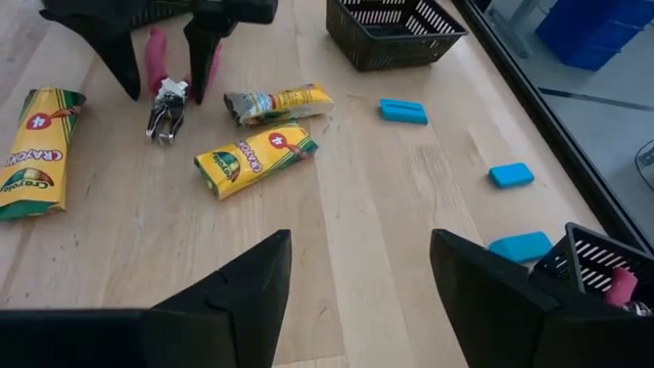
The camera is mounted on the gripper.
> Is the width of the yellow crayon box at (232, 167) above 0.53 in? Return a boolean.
true
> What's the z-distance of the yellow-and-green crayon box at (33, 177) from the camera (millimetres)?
about 199 mm
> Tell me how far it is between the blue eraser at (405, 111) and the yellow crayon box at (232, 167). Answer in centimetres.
about 19.7 cm
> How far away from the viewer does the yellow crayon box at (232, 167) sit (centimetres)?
about 24.2 cm
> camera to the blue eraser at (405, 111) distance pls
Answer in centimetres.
about 35.2 cm
